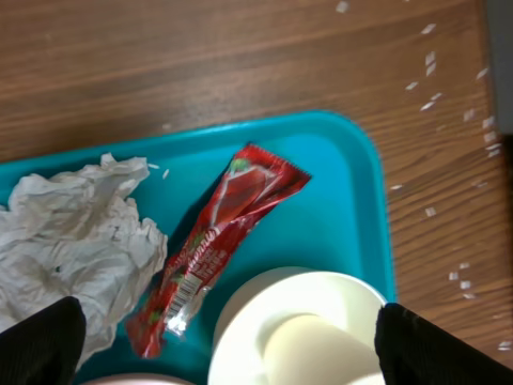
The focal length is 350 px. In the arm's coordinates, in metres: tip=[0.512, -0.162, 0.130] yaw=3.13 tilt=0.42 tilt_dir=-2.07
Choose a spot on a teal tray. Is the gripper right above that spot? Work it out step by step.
Teal tray: at (322, 233)
Spot straight below the gripper: (193, 239)
Offset right in the picture ~ 0.092 m
Offset up in the picture ~ -0.006 m
Picture right, in the arm's axes = (cos(yaw), sin(yaw)) = (cos(3.13), sin(3.13)) = (-1.000, 0.012)
Picture up, in the arm's axes = (-sin(yaw), cos(yaw)) = (-0.012, -1.000)
Move = offset right * picture right + offset up * picture up = 0.092 * (-1.000, 0.012) + (-0.006) * (-0.012, -1.000) = (-0.092, 0.007) m
Target = tip + move = (0.512, -0.162) + (-0.092, 0.007) = (0.420, -0.155) m
Length of the move = sqrt((-0.092)**2 + 0.007**2) = 0.092 m
Lined up (within 0.02 m)? 0.092 >= 0.02, so no
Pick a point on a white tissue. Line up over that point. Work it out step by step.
White tissue: at (36, 252)
Spot straight below the gripper: (193, 239)
Offset right in the picture ~ -0.087 m
Offset up in the picture ~ -0.010 m
Picture right, in the arm's axes = (cos(yaw), sin(yaw)) = (cos(3.13), sin(3.13)) = (-1.000, 0.012)
Picture up, in the arm's axes = (-sin(yaw), cos(yaw)) = (-0.012, -1.000)
Move = offset right * picture right + offset up * picture up = -0.087 * (-1.000, 0.012) + (-0.010) * (-0.012, -1.000) = (0.087, 0.009) m
Target = tip + move = (0.512, -0.162) + (0.087, 0.009) = (0.599, -0.153) m
Length of the move = sqrt(0.087**2 + 0.009**2) = 0.087 m
Lined up already (within 0.02 m)? 0.087 >= 0.02, so no
